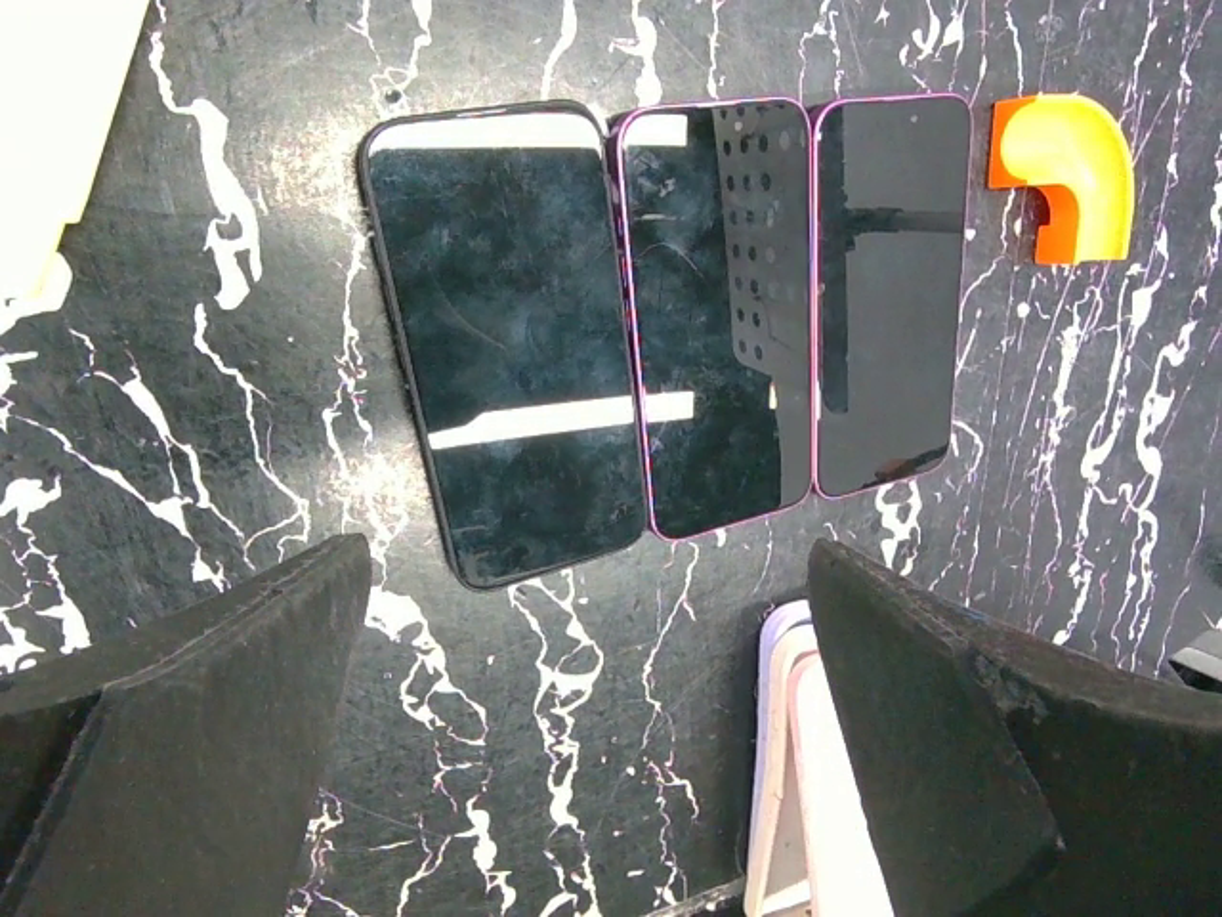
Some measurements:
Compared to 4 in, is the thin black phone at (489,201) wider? no
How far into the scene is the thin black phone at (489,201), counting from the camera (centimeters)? approx. 21.5 cm
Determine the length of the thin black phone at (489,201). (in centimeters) approx. 14.5 cm
